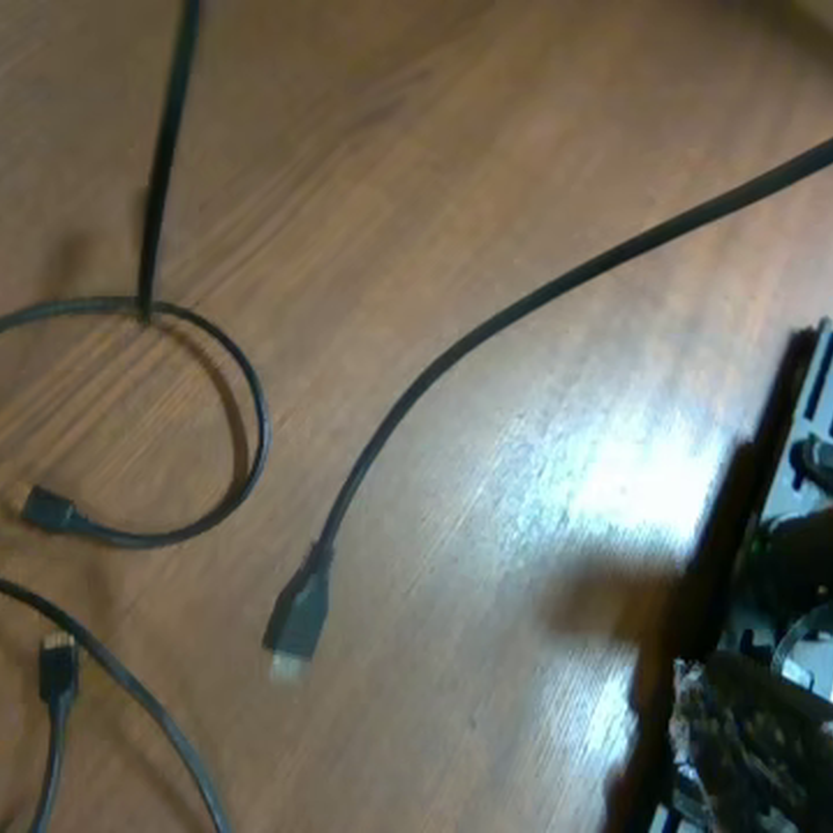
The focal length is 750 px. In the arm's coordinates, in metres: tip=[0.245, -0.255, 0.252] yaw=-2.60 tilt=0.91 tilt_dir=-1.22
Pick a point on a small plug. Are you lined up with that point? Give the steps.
Small plug: pixel (56, 651)
Where the gripper would land if lowered vertically: (199, 734)
Offset right in the image: about -0.064 m
Offset up in the image: about 0.031 m
Image right, in the arm's axes = (cos(yaw), sin(yaw)) = (cos(-2.60), sin(-2.60)) = (-0.857, -0.516)
Image up, in the arm's axes = (-sin(yaw), cos(yaw)) = (0.516, -0.857)
Move = offset right * image right + offset up * image up = -0.064 * (-0.857, -0.516) + 0.031 * (0.516, -0.857) = (0.071, 0.006) m
New position = tip + move = (0.245, -0.255) + (0.071, 0.006) = (0.316, -0.249) m
Length of the move = sqrt(0.071^2 + 0.006^2) = 0.071 m
Lined up (within 0.02 m)? 0.071 >= 0.02, so no
